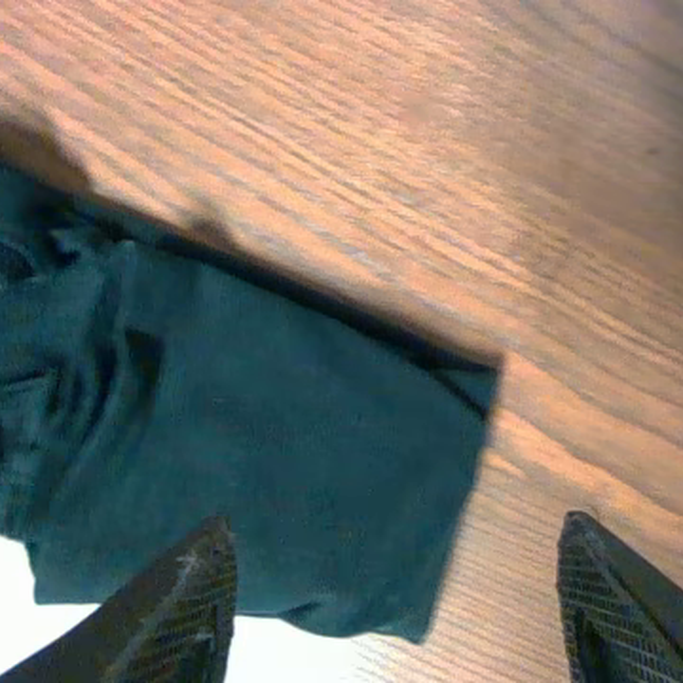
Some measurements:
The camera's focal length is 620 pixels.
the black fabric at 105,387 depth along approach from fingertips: 175 mm
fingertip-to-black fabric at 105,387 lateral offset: 133 mm left
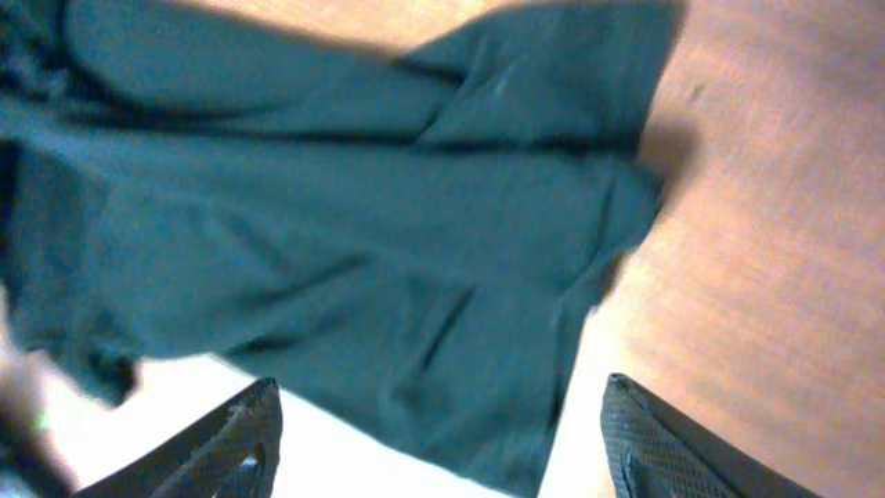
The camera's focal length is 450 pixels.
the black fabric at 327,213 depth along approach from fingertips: 196 mm
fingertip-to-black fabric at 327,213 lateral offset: 72 mm left
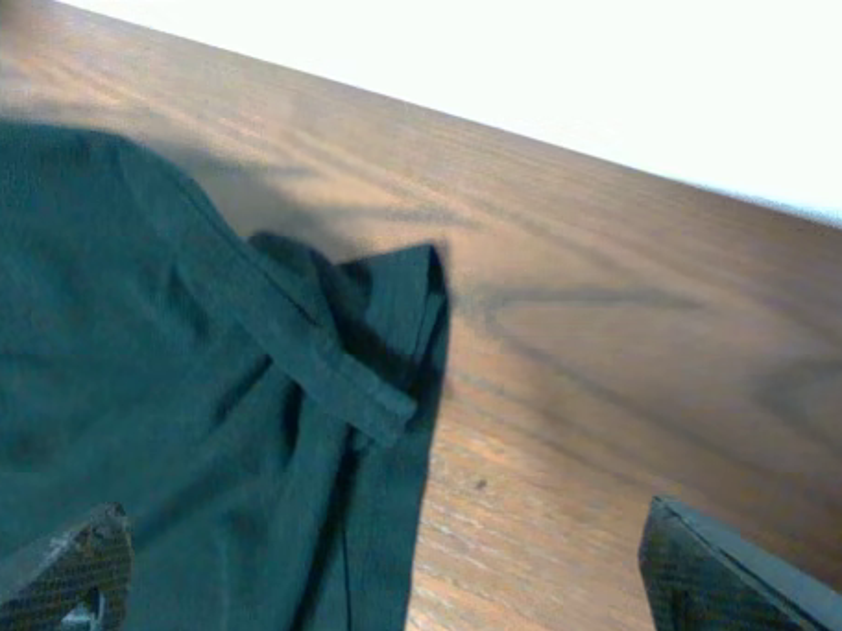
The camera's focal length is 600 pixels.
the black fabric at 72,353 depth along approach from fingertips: 194 mm
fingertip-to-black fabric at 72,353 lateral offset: 155 mm left
